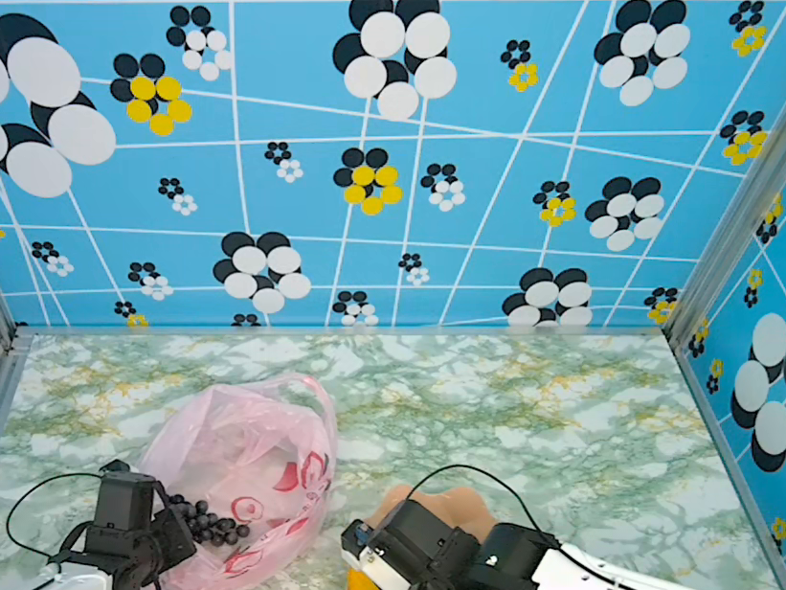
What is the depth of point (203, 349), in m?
1.206
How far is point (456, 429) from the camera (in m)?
1.099
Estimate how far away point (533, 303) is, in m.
1.228
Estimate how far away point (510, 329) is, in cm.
126.9
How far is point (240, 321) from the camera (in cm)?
126.2
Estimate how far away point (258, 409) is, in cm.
98.7
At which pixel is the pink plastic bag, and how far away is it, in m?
(260, 452), 1.051 m
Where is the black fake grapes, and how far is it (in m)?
(206, 527), 0.951 m
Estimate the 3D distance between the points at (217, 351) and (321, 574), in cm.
43.9
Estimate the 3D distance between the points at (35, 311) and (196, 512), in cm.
51.9
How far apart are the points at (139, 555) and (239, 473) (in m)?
0.291
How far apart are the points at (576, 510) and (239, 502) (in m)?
0.481
